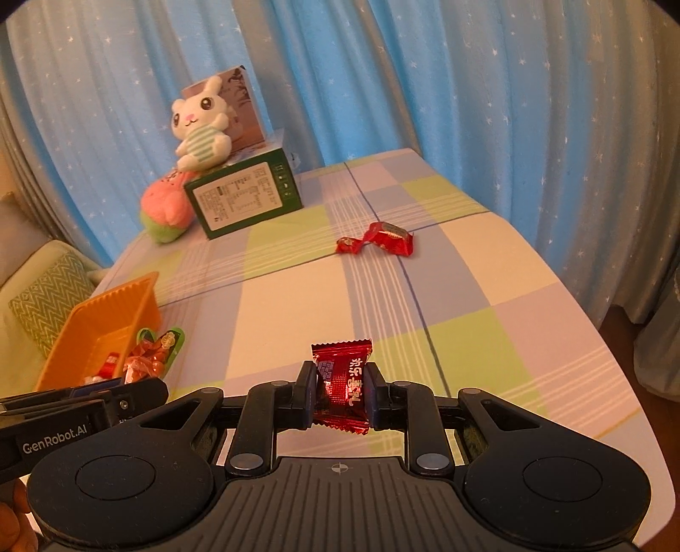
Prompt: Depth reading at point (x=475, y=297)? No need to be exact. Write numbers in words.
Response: Thirty-three centimetres.

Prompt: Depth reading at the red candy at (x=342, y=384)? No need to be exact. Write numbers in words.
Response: Fourteen centimetres.

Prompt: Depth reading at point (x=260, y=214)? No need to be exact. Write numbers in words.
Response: Fifty-nine centimetres.

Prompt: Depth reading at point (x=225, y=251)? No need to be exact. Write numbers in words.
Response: Fifty-four centimetres.

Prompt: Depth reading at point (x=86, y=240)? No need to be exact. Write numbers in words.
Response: One hundred nineteen centimetres.

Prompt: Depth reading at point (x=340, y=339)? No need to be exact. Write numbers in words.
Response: Thirty-three centimetres.

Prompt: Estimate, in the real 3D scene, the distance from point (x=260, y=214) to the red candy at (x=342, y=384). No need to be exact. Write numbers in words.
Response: Fifty-one centimetres.

